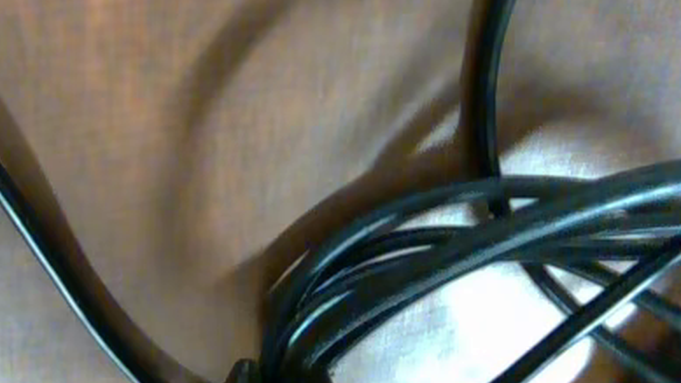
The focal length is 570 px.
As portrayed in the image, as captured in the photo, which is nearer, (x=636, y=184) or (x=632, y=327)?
(x=636, y=184)

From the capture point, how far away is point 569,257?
104 mm

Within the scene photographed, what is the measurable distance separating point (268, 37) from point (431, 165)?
0.04 m

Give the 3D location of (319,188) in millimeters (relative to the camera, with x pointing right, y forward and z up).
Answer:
(-4, 96, 1)

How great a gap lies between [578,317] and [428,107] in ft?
0.16

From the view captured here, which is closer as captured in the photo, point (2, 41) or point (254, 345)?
point (2, 41)

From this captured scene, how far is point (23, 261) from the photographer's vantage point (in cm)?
8.5

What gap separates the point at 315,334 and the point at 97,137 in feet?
0.16

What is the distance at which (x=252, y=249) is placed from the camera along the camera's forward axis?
9.6 centimetres

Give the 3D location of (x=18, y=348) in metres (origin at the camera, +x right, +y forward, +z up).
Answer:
(-0.053, 0.089, -0.026)

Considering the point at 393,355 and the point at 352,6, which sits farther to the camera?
the point at 393,355

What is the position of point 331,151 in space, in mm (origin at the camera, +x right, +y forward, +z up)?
(-2, 95, 7)

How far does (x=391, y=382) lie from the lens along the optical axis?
0.11 m

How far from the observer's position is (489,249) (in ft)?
0.31

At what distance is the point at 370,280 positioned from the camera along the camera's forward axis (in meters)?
0.10

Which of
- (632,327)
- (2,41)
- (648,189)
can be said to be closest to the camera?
(2,41)

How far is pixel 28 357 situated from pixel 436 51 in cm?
8.4

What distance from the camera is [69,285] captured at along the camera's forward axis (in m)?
0.09

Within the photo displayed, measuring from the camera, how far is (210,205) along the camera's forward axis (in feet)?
0.30

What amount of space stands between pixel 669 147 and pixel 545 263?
0.04m

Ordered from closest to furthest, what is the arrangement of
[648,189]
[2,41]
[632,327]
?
[2,41] < [648,189] < [632,327]

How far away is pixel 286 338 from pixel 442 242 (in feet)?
0.10

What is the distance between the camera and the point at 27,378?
0.09 meters
